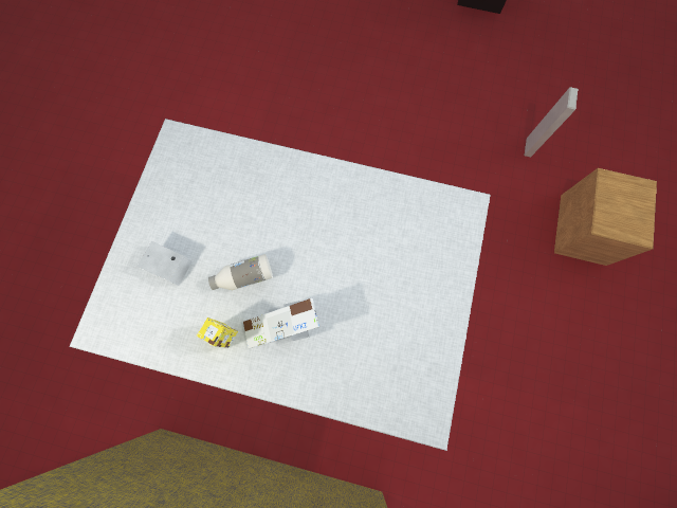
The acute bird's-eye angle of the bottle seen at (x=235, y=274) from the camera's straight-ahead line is 72°.
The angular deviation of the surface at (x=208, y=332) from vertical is 90°.
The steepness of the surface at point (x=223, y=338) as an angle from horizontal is 89°.
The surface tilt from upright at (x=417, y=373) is 90°.
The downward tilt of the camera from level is 75°.
